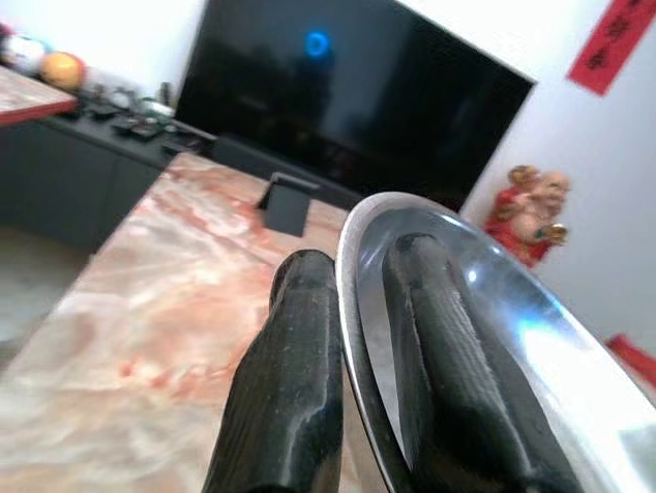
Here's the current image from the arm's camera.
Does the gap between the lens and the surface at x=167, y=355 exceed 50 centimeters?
No
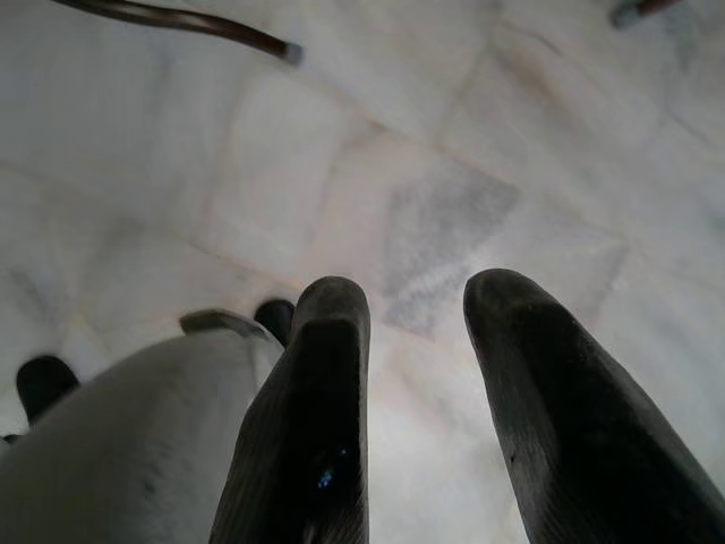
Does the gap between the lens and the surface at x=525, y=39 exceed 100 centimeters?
No
